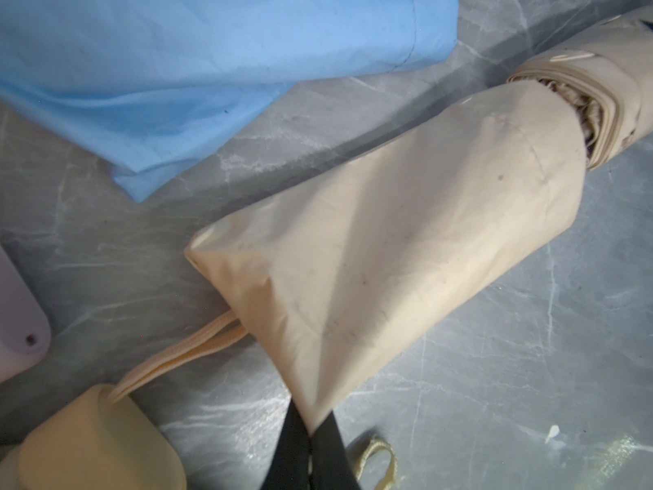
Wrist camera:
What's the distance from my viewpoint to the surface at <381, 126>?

About 0.143 m.

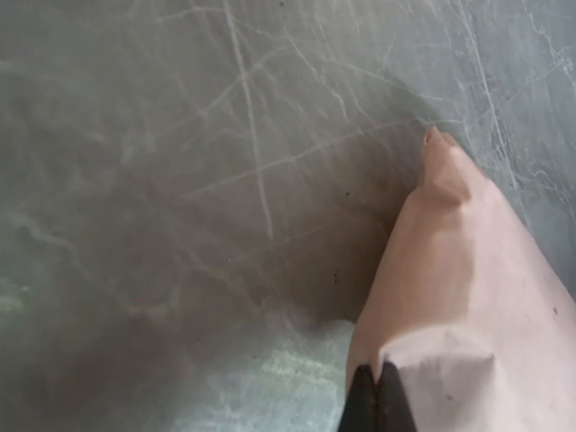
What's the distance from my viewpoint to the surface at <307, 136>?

About 0.115 m.

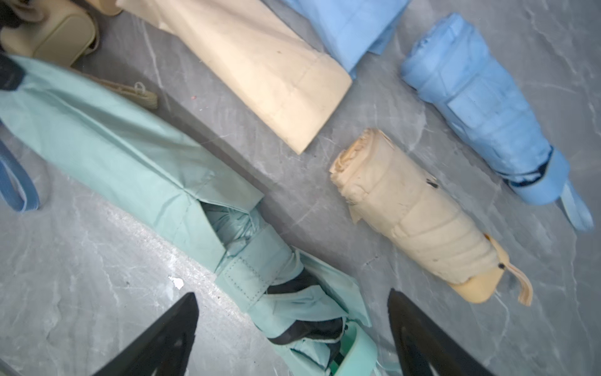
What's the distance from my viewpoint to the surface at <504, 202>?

About 0.212 m.

